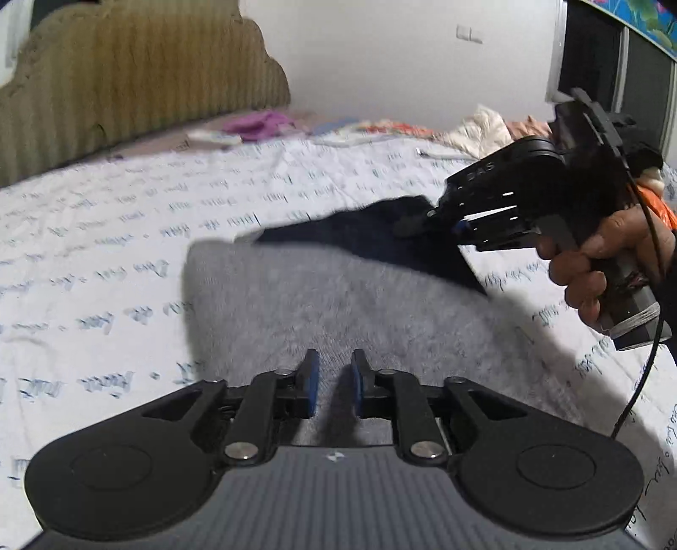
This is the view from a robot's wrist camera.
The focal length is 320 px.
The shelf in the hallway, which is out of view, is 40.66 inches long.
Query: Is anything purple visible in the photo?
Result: Yes, there is something purple lying near the back.
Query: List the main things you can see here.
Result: bed, headboard, printed sheet, grey and black cloth, hand holding a black gripper, wall switches, window
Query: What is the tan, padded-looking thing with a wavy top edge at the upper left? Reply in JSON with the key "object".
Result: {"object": "headboard"}
Query: Tell me the distance between the camera and the olive headboard seen at (127, 85).
Result: 78.5 centimeters
Query: For this image, determine the depth of pixel (210, 399).
Result: 7.9 centimeters
Query: Do you think pixel (182, 429) or pixel (361, 83) is closer to the camera?
Result: Pixel (182, 429)
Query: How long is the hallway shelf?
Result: 40.66 inches
